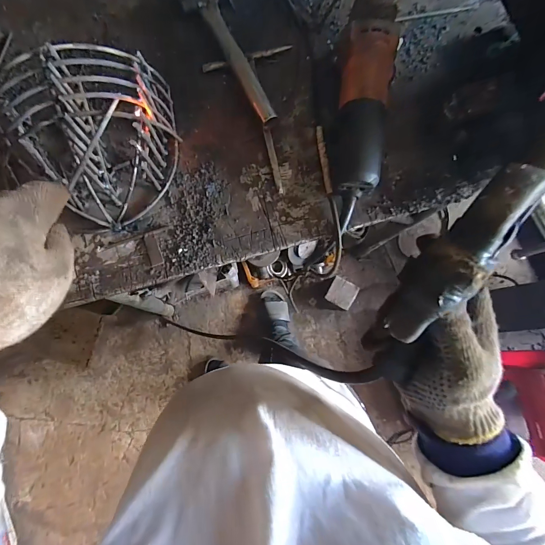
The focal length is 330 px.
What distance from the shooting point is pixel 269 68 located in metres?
0.494

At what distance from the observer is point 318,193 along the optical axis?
470mm

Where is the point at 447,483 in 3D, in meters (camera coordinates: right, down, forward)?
(0.145, 0.180, 0.294)

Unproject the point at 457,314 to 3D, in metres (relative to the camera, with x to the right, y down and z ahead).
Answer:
(0.130, 0.031, 0.255)

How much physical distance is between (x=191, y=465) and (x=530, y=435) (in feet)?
4.432

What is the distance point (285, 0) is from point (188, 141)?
264 millimetres

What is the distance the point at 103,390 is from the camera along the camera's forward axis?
3.890 ft

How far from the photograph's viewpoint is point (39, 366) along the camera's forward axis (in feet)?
3.931

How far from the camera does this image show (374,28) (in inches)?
17.14

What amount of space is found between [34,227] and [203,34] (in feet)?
1.426

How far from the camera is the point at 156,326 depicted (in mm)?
1253

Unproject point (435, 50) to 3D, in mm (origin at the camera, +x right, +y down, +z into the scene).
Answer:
(227, -318, 520)

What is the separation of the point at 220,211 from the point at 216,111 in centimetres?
15.4

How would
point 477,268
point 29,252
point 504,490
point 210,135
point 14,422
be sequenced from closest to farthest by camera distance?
point 29,252 < point 477,268 < point 504,490 < point 210,135 < point 14,422

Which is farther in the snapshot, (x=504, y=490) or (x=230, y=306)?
(x=230, y=306)

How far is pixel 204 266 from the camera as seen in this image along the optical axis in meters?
0.430

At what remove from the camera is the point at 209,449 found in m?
0.269

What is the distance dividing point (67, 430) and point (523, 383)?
1.616 meters

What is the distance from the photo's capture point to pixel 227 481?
242 millimetres

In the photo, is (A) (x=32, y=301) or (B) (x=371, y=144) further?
(B) (x=371, y=144)

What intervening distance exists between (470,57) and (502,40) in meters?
0.042

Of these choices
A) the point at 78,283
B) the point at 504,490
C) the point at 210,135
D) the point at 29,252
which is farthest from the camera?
the point at 210,135

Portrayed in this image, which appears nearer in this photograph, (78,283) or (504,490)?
(504,490)
